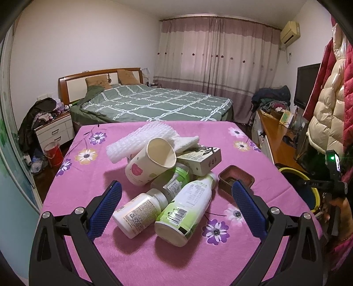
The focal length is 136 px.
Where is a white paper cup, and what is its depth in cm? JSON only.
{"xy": [152, 164], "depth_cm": 19.8}
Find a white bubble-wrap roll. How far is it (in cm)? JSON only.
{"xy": [141, 138], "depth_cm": 26.8}
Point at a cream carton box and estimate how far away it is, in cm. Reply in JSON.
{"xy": [202, 158], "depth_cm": 23.4}
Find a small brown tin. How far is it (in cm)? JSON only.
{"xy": [237, 172], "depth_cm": 27.7}
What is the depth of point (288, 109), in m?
1.555
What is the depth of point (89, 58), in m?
1.596
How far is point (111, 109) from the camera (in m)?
1.236
